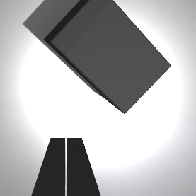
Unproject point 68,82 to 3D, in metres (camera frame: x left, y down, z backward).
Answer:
(0.029, -0.016, -0.296)

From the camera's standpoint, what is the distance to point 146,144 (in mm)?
337

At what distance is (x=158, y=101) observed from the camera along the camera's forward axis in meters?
0.33

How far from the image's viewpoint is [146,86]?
26.3 centimetres

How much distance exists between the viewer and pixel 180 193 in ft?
1.20

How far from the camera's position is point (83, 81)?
11.81 inches

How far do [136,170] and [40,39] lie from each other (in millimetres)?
181

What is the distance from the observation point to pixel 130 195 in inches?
13.65

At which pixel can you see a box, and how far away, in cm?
(107,49), 24.6 cm

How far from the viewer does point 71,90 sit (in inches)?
11.75

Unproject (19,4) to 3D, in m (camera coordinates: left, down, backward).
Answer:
(0.073, -0.086, -0.266)

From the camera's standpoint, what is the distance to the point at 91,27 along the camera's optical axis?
0.24 m
